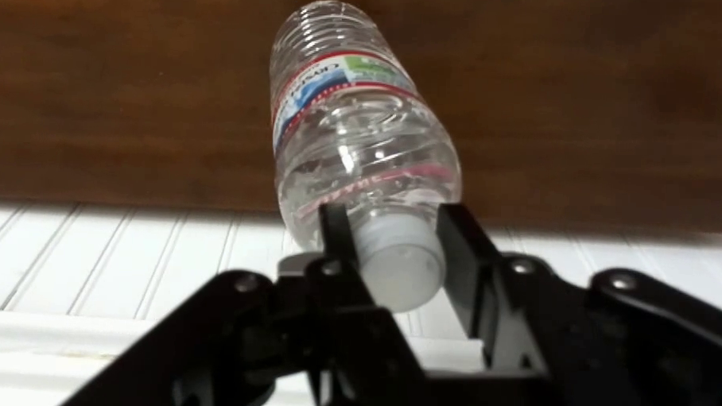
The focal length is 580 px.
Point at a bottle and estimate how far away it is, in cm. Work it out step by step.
Position in the image: (364, 148)
Edge pixels: (276, 162), (453, 149)
Span in the image = √((453 − 276)² + (162 − 149)²) = 177 px
Physical span ≈ 6.1 cm
Distance from the camera = focal length × physical span ÷ span in the image = 580 × 6.1 ÷ 177 = 20.0 cm
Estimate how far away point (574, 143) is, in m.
0.395
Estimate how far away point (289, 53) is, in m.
0.275
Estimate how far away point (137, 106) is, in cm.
40.7
